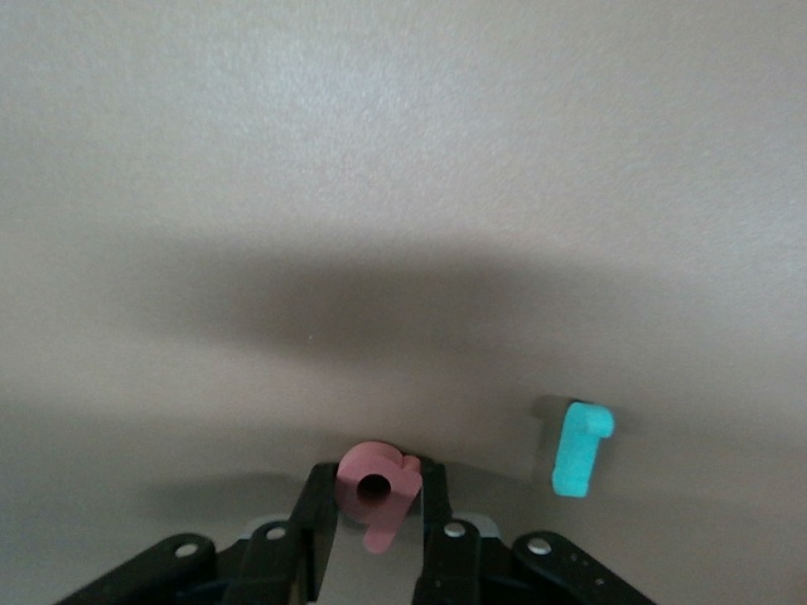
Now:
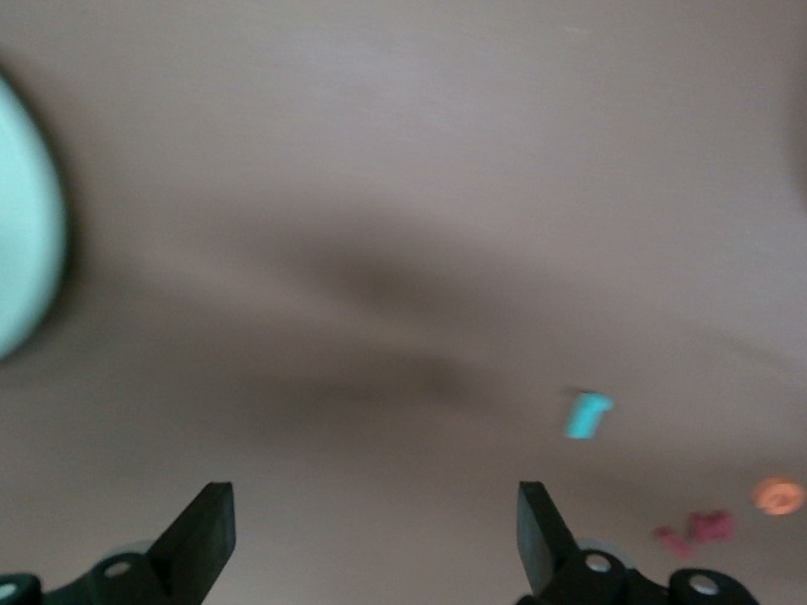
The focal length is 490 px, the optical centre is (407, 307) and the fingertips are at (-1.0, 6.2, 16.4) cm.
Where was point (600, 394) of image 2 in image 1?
[596, 406]
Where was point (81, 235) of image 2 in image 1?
out of view
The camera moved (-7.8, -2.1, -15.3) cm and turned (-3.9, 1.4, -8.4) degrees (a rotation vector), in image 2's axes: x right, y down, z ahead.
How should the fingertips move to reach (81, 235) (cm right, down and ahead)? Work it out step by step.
Same point in image 1: out of view, so can't triangulate
Estimated depth ≈ 26.8 cm
Right of the camera ≈ -18.0 cm
Down from the camera ≈ -4.0 cm
Offset = (right, down, depth) - fingertips = (-18.0, -4.0, 26.8) - (-1.0, 6.2, 16.4) = (-17.0, -10.2, 10.4) cm
Between the fingers? no
